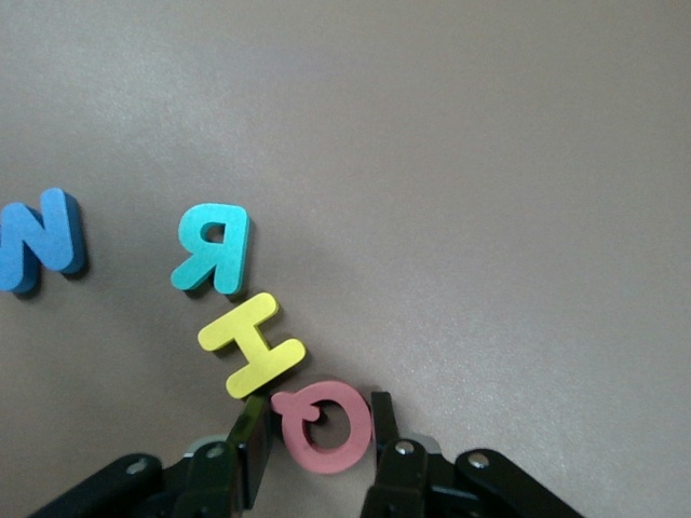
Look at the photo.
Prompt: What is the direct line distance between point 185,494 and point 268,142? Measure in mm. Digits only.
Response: 130

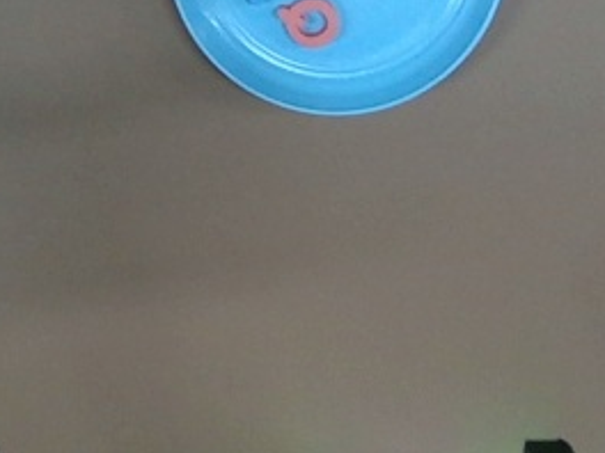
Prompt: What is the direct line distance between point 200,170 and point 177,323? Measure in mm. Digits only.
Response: 127

